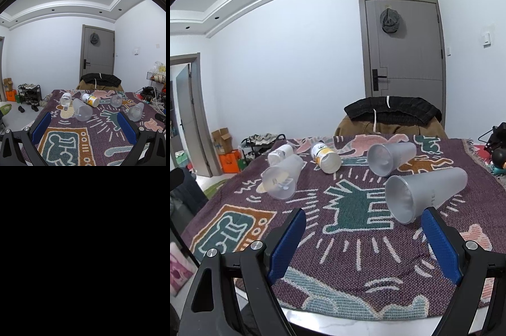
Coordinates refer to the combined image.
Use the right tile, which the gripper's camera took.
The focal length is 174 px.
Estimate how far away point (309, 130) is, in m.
1.940
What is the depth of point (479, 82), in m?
0.936
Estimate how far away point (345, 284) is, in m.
0.192
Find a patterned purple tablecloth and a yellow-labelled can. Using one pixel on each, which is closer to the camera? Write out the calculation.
Patterned purple tablecloth: pixel (354, 251), depth ~ 24.4 cm
Yellow-labelled can: pixel (326, 158), depth ~ 45.6 cm
Comparison: 24.4 < 45.6
Closer: patterned purple tablecloth
